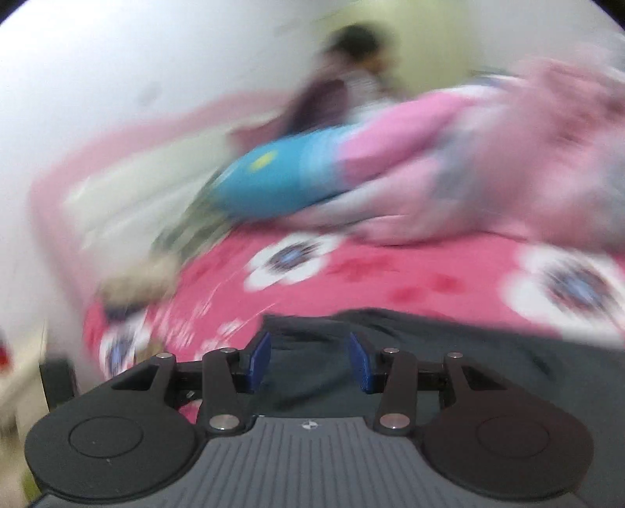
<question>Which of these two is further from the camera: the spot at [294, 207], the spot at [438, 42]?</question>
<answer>spot at [438, 42]</answer>
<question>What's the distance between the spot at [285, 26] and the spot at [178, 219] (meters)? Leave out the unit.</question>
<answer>1.569</answer>
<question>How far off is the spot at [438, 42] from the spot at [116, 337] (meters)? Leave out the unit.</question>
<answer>2.317</answer>
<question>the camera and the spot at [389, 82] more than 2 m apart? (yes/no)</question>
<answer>no</answer>
